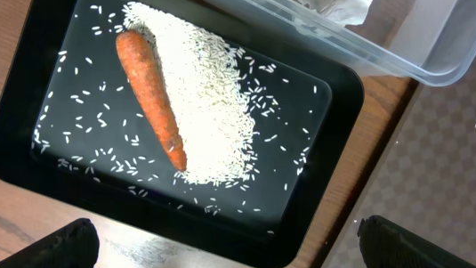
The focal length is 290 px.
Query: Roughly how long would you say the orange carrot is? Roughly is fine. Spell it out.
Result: thirteen centimetres
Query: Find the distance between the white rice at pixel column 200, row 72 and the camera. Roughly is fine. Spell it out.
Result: twenty-seven centimetres
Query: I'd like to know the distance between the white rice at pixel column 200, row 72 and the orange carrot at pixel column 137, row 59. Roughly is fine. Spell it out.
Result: six centimetres
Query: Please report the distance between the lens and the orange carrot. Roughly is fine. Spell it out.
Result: twenty-four centimetres
